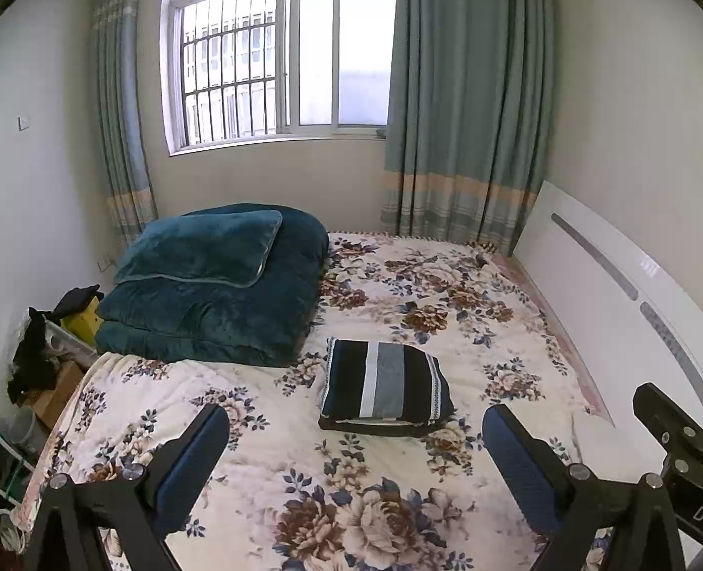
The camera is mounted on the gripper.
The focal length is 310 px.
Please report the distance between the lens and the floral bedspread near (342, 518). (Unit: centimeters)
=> Around 51.0 centimeters.
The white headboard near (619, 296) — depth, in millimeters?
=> Approximately 767 millimeters.
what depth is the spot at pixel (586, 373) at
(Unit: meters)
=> Looks like 0.823 meters.
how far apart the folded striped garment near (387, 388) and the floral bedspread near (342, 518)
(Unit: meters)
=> Just about 0.312 meters.
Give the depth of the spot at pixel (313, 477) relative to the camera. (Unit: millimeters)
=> Its depth is about 593 millimeters.
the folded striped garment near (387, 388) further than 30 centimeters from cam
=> Yes.
